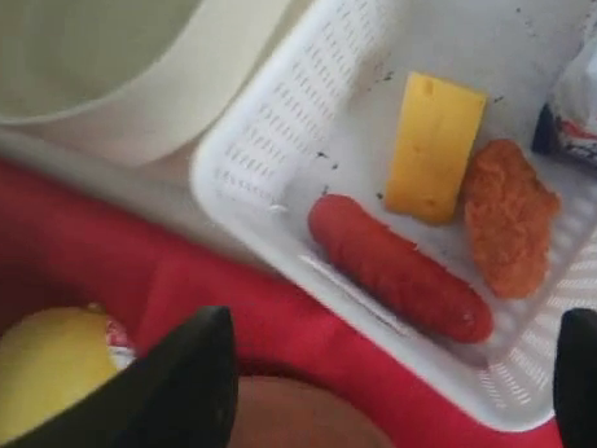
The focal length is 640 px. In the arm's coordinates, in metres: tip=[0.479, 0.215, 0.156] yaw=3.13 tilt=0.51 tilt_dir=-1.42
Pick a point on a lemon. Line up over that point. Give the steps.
Lemon: pixel (39, 377)
Where the gripper would land: (421, 310)
Error right in the image ~ -0.145 m
Error up in the image ~ -0.026 m
Image right, in the arm's axes = (cos(yaw), sin(yaw)) = (cos(3.13), sin(3.13)) = (-1.000, 0.012)
Image up, in the arm's axes = (-sin(yaw), cos(yaw)) = (-0.012, -1.000)
Move = error right * image right + error up * image up = -0.145 * (-1.000, 0.012) + (-0.026) * (-0.012, -1.000) = (0.145, 0.024) m
Target = tip + move = (0.479, 0.215) + (0.145, 0.024) = (0.624, 0.239) m
Distance to move = sqrt(0.145**2 + 0.024**2) = 0.147 m
Already lined up (within 0.02 m)? 0.147 >= 0.02, so no
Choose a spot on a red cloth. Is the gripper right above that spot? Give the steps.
Red cloth: pixel (124, 267)
Where the gripper would land: (421, 310)
Error right in the image ~ -0.136 m
Error up in the image ~ 0.016 m
Image right, in the arm's axes = (cos(yaw), sin(yaw)) = (cos(3.13), sin(3.13)) = (-1.000, 0.012)
Image up, in the arm's axes = (-sin(yaw), cos(yaw)) = (-0.012, -1.000)
Move = error right * image right + error up * image up = -0.136 * (-1.000, 0.012) + 0.016 * (-0.012, -1.000) = (0.136, -0.018) m
Target = tip + move = (0.479, 0.215) + (0.136, -0.018) = (0.615, 0.197) m
Distance to move = sqrt(0.136**2 + (-0.018)**2) = 0.137 m
Lined up (within 0.02 m)? 0.137 >= 0.02, so no
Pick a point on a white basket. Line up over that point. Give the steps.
White basket: pixel (262, 149)
Where the gripper would land: (421, 310)
Error right in the image ~ -0.064 m
Error up in the image ~ 0.064 m
Image right, in the arm's axes = (cos(yaw), sin(yaw)) = (cos(3.13), sin(3.13)) = (-1.000, 0.012)
Image up, in the arm's axes = (-sin(yaw), cos(yaw)) = (-0.012, -1.000)
Move = error right * image right + error up * image up = -0.064 * (-1.000, 0.012) + 0.064 * (-0.012, -1.000) = (0.063, -0.065) m
Target = tip + move = (0.479, 0.215) + (0.063, -0.065) = (0.542, 0.150) m
Distance to move = sqrt(0.063**2 + (-0.065)**2) = 0.091 m
Already lined up (within 0.02 m)? 0.091 >= 0.02, so no
